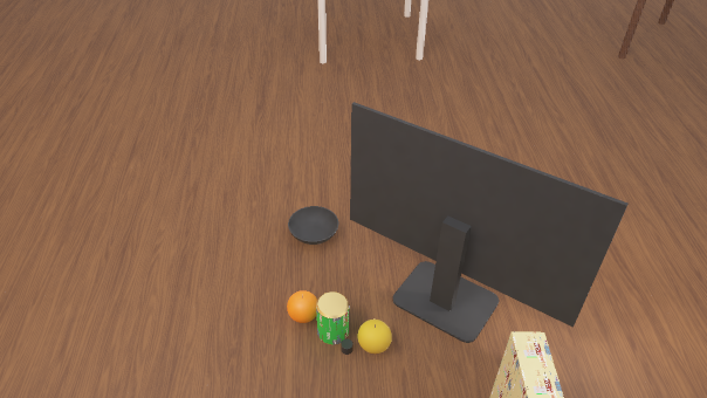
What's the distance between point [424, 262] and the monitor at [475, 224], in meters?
0.32 m.
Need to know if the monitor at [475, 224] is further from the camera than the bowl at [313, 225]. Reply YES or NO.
NO.
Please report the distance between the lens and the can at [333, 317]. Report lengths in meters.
1.30 m.
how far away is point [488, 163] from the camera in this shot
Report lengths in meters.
1.16 m.
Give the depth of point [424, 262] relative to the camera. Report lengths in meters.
1.56 m.
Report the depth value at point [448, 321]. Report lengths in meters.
1.42 m.
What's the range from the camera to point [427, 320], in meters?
1.42 m.
